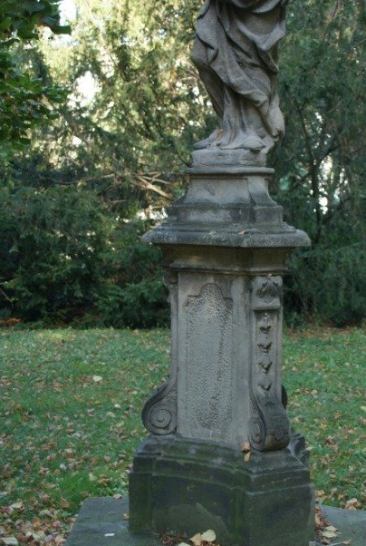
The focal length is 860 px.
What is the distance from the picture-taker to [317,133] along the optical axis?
615 inches

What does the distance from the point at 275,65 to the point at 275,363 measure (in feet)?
5.72

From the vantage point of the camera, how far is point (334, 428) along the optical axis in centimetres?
841

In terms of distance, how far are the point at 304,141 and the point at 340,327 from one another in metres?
3.52

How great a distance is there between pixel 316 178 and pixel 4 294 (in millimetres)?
7406

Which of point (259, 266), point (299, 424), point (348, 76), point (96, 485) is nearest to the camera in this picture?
point (259, 266)

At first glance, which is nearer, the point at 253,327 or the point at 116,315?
the point at 253,327

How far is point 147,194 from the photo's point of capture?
56.7 ft

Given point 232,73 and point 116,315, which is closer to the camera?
point 232,73

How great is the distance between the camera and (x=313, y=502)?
492 cm

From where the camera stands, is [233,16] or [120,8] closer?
[233,16]

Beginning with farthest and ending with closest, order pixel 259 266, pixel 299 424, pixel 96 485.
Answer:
pixel 299 424
pixel 96 485
pixel 259 266

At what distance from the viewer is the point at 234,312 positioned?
15.8ft

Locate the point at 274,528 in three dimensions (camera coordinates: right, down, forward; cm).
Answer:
(50, 138, 474)

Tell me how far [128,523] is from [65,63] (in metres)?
13.1

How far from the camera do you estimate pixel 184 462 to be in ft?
16.4

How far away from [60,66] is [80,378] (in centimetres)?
795

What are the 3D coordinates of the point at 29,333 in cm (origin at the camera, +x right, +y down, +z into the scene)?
(-284, 111, 1617)

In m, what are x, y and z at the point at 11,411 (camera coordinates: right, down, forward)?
(-1.82, 1.46, 9.31)

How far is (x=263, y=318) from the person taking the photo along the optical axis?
4.75 m

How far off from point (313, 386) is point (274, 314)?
5.89m

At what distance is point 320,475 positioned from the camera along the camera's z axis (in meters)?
6.91

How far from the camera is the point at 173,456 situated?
198 inches
